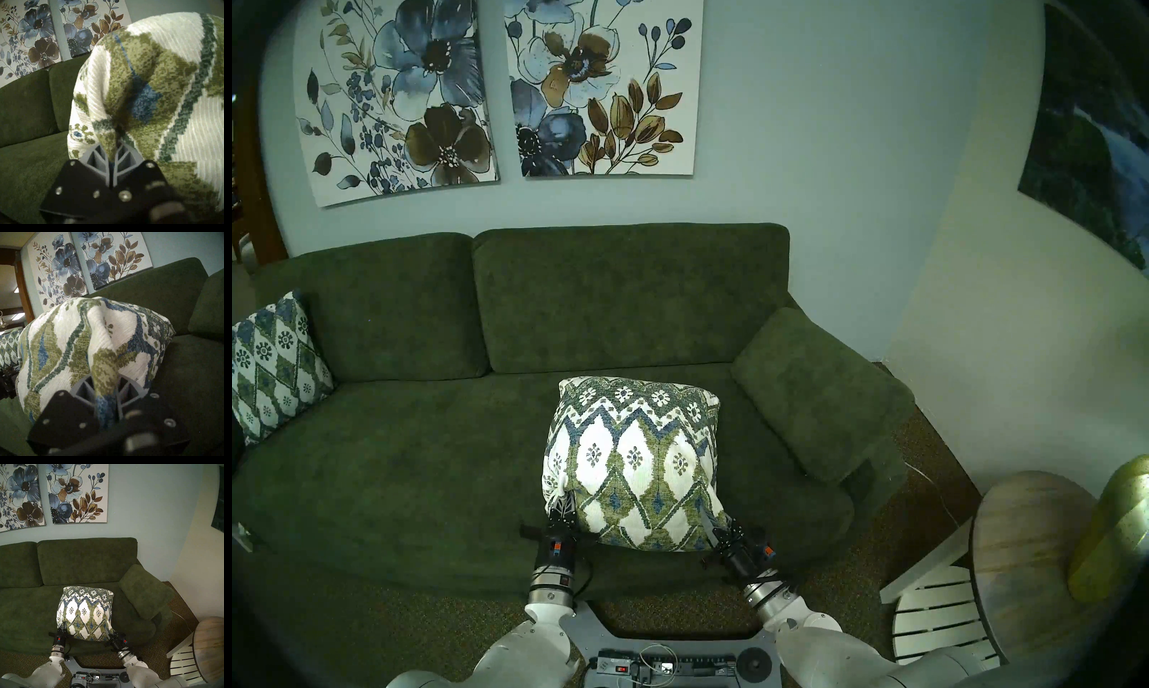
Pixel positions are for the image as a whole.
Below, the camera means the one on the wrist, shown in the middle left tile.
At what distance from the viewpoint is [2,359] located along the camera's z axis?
0.92 meters

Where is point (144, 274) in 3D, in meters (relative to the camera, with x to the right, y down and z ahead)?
(0.207, -0.438, 0.644)

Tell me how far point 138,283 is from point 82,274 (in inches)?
30.83

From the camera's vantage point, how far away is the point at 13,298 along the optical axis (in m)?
3.11

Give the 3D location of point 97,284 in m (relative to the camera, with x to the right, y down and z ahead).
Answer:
(-0.148, -0.620, 1.093)

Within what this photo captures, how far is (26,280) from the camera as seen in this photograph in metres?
1.51

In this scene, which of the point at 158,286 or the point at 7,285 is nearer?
the point at 158,286

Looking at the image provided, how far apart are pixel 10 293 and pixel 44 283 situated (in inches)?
107.49

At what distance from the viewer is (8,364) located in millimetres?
942

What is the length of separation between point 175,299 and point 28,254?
6.890 ft

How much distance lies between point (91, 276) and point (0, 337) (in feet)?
3.87

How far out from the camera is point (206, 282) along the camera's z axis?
1.254 feet

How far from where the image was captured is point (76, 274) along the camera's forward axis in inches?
44.57

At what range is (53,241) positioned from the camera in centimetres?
107.5

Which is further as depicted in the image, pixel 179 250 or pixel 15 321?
pixel 15 321

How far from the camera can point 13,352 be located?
957 millimetres

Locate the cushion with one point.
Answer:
(90, 341)

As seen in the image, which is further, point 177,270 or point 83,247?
point 83,247
